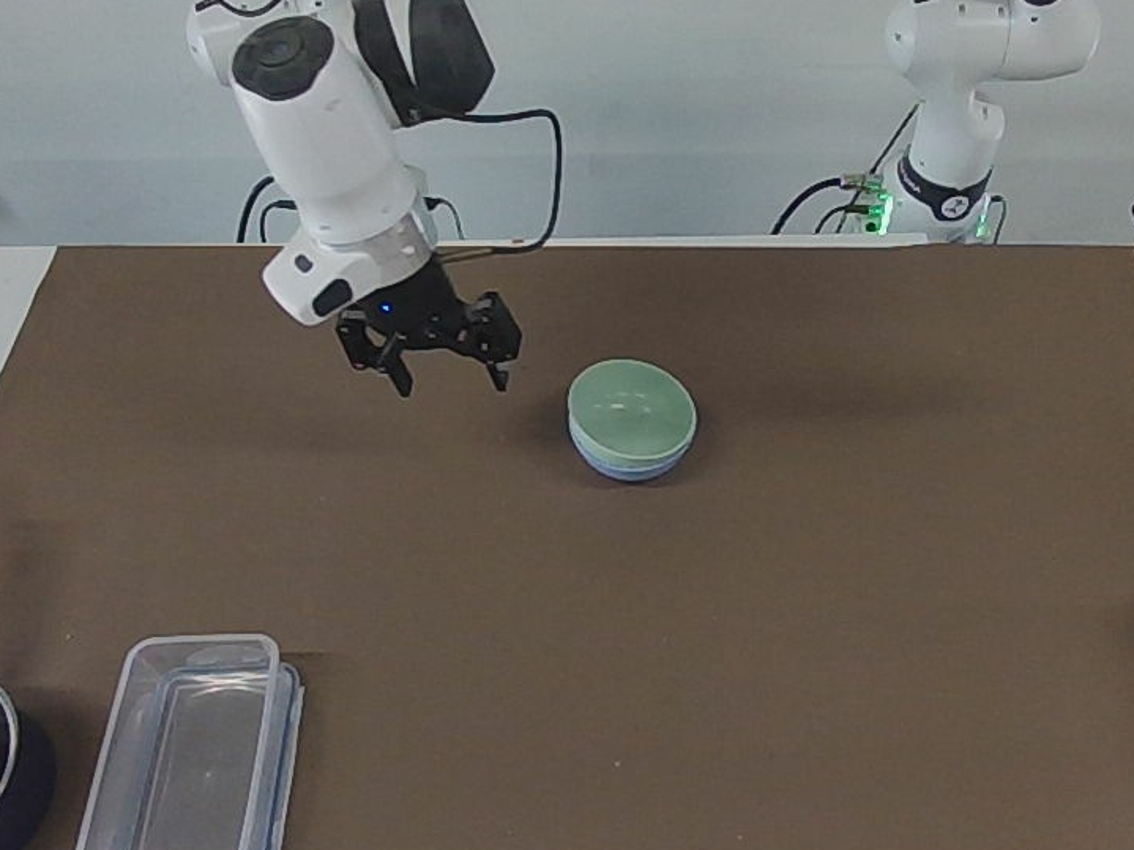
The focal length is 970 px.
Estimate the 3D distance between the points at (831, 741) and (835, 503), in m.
0.256
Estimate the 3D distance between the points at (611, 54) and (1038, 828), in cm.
140.7
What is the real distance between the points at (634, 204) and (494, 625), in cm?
126.1
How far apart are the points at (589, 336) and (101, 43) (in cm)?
113.9
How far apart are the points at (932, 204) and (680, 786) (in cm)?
85.1
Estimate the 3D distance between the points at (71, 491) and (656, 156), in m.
1.246
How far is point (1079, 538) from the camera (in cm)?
100.8
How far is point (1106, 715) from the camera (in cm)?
89.8
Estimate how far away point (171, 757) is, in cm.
85.7
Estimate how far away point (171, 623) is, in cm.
93.8
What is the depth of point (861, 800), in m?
0.855
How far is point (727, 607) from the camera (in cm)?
95.8
